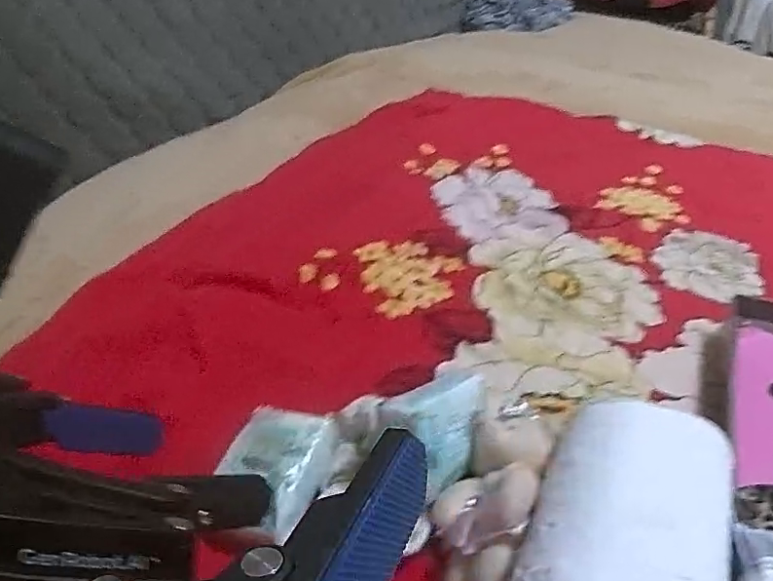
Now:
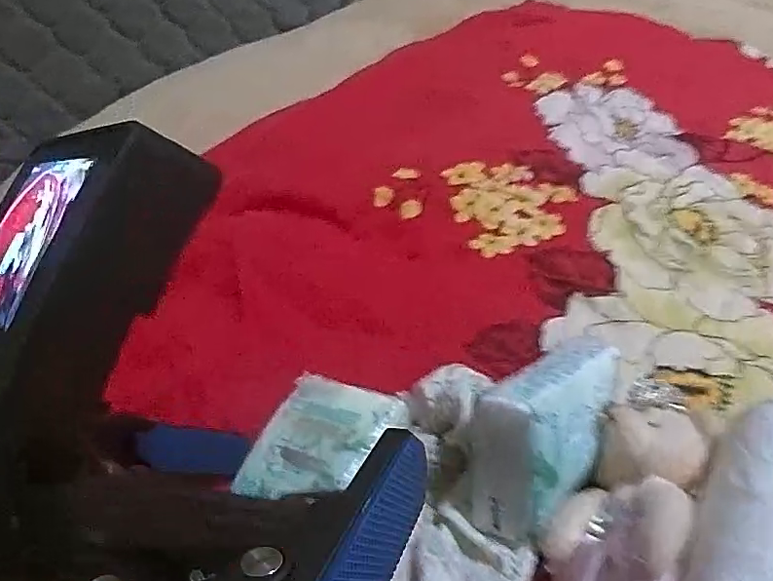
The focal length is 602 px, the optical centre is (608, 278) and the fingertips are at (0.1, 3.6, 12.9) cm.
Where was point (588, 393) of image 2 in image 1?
[461, 408]
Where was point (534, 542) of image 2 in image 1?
[429, 516]
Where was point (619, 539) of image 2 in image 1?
[485, 504]
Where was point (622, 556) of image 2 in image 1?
[485, 514]
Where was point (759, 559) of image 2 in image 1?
[573, 501]
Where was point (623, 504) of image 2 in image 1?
[490, 484]
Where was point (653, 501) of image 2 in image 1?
[509, 478]
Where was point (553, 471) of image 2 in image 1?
[435, 456]
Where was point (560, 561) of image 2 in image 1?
[446, 527]
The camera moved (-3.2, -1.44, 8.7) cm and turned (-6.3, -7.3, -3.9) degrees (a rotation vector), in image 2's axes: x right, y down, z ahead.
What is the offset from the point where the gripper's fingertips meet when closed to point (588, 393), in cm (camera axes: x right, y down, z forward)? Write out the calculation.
Same point in image 1: (461, 408)
Lens distortion: small
Corrected for the turn = (461, 408) rotated by (6.3, 7.3, 3.9) degrees = (536, 331)
Shift in y = 331 − 393 = -62 px
Pixels from centre = 331 − 278 = 53 px
Depth = (focal length × move down − pixels from centre × move ahead) / shift = (602 × (-1.44) − 53 × 8.7) / (-62) = (-866.88 − 461.1) / (-62) = -1327.98 / (-62) = 21.4 cm
Right of the camera = (x − centre x) × depth / focal length = (588 − 608) × 21.4 / 602 = -0.7 cm
Down from the camera = (y − centre y) × depth / focal length = (393 − 278) × 21.4 / 602 = 4.1 cm
From the fingertips = (right, down, depth) − fingertips = (-0.7, 4.1, 21.4) − (0.1, 3.6, 12.9) = (-0.8, 0.5, 8.5) cm
Between the fingers? no
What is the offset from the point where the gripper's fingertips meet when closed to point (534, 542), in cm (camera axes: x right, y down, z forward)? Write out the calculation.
Same point in image 1: (429, 516)
Lens distortion: large, but it mostly cancels out here
Corrected for the turn = (429, 516) rotated by (6.3, 7.3, 3.9) degrees = (502, 427)
Shift in y = 427 − 542 = -115 px
Pixels from centre = 427 − 278 = 149 px
Depth = (focal length × move down − pixels from centre × move ahead) / shift = (602 × (-1.44) − 149 × 8.7) / (-115) = (-866.88 − 1296.3) / (-115) = -2163.18 / (-115) = 18.8 cm
Right of the camera ≈ -2.5 cm
Down from the camera ≈ 8.9 cm
From the fingertips = (right, down, depth) − fingertips = (-2.5, 8.9, 18.8) − (0.1, 3.6, 12.9) = (-2.6, 5.3, 5.9) cm
Between the fingers? no
